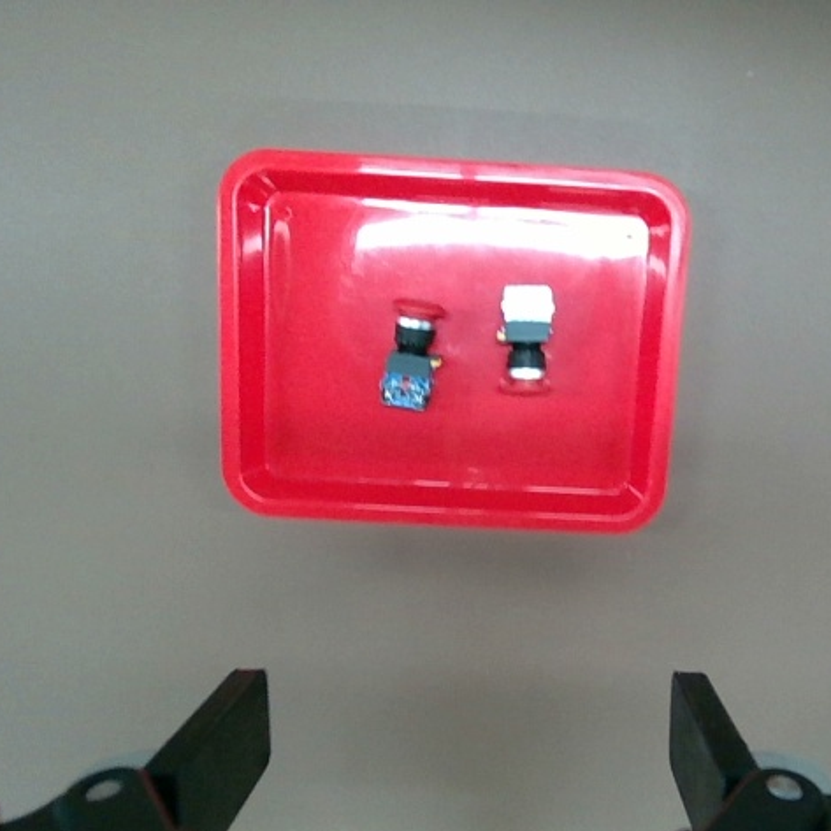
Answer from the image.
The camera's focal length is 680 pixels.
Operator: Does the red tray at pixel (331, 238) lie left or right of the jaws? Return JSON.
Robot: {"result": "left"}
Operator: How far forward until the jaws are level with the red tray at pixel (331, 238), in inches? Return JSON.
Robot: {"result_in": 14.0}
